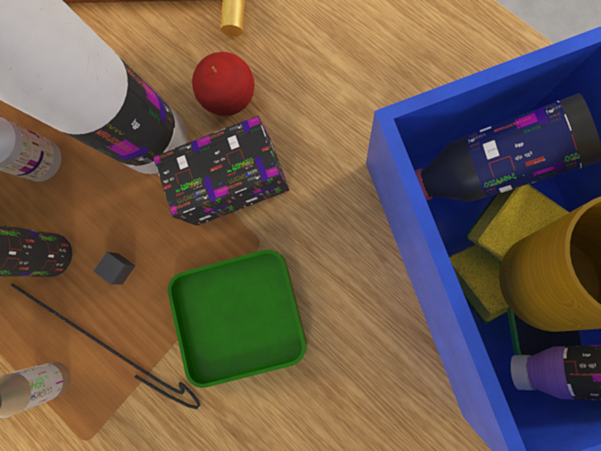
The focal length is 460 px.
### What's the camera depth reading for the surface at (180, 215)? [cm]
47.4 cm

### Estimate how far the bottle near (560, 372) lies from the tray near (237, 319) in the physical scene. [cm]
32.5 cm

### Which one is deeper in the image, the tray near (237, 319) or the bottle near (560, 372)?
The tray

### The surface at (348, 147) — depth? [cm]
54.2 cm

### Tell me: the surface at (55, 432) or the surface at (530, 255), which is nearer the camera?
The surface at (530, 255)

